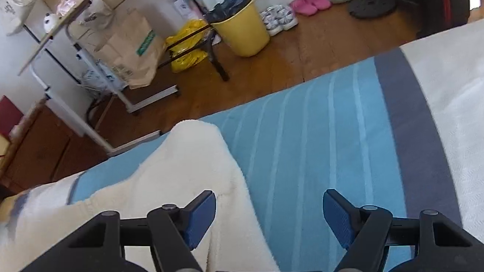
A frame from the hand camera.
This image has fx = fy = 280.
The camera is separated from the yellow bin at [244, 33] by 114.9 centimetres.
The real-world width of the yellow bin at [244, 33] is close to 19.0 centimetres.
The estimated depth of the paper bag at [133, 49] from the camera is 116.8 centimetres.
